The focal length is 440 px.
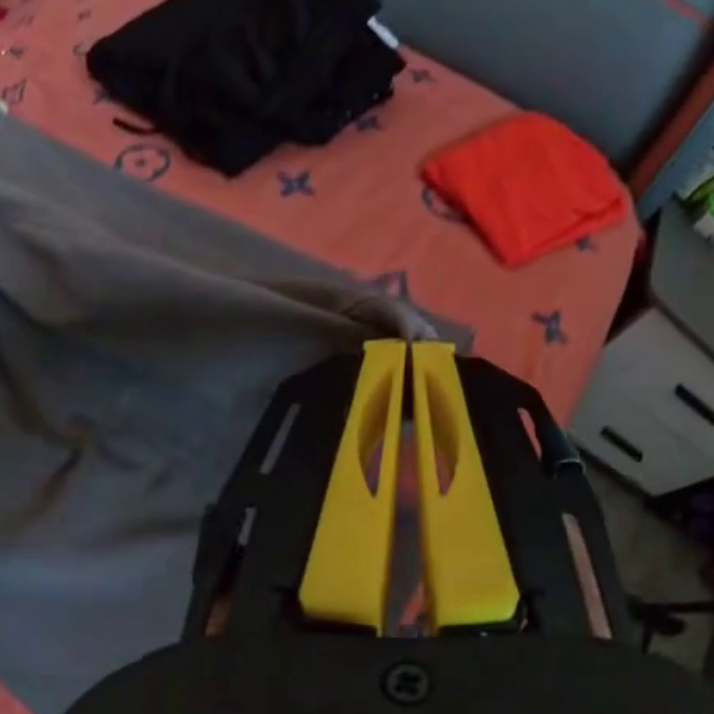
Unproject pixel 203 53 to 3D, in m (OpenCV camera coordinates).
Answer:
(-0.209, -0.392, 0.481)

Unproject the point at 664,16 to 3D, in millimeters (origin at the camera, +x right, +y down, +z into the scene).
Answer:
(481, -543, 463)

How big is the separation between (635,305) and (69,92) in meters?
1.02

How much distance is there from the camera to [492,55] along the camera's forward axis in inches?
26.22

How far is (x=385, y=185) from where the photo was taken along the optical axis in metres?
0.55

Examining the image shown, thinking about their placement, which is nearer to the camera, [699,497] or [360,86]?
[360,86]

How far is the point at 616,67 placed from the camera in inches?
22.39

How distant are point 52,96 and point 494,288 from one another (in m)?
0.73

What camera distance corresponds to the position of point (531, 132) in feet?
2.00

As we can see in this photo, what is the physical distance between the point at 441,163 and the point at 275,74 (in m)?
0.25

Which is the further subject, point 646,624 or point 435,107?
point 646,624

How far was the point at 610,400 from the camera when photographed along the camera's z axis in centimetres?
87.4

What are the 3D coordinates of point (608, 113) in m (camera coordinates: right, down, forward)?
(0.443, -0.434, 0.634)

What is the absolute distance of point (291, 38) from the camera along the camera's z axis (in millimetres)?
474

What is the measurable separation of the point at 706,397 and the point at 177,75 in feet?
3.41

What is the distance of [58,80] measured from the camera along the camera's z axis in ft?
1.80

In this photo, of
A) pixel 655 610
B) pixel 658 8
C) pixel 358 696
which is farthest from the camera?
pixel 655 610

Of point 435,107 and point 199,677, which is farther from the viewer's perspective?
point 435,107

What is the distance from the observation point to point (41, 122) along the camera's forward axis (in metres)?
0.50

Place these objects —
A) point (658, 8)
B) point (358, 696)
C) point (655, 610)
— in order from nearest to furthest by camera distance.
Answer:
point (358, 696)
point (658, 8)
point (655, 610)

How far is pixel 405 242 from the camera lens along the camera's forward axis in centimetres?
51.1

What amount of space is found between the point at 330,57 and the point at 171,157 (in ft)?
0.79
